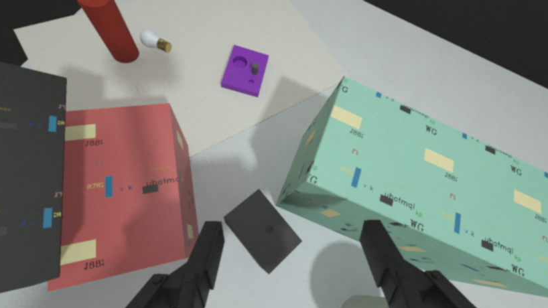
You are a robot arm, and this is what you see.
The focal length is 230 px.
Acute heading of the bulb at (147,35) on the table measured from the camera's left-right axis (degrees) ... 24
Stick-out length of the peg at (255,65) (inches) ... 0.6
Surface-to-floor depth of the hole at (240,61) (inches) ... 0.4
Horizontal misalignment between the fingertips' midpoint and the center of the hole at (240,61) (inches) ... 9.7
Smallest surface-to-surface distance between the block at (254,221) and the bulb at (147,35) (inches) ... 9.3
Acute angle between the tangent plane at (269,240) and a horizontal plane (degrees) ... 0
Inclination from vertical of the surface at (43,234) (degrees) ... 55
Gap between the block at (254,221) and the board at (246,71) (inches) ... 5.9
